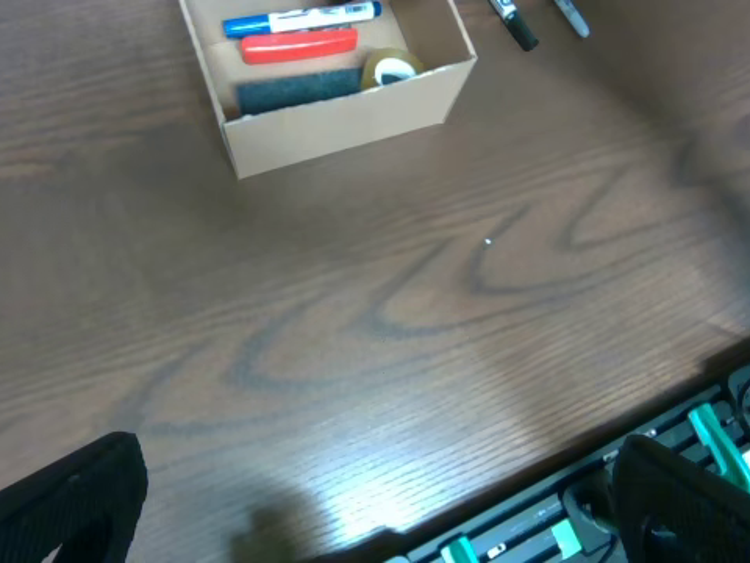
Compute the distance between the fingertips and the box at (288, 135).
a. 12.7 inches b. 6.8 inches
Answer: a
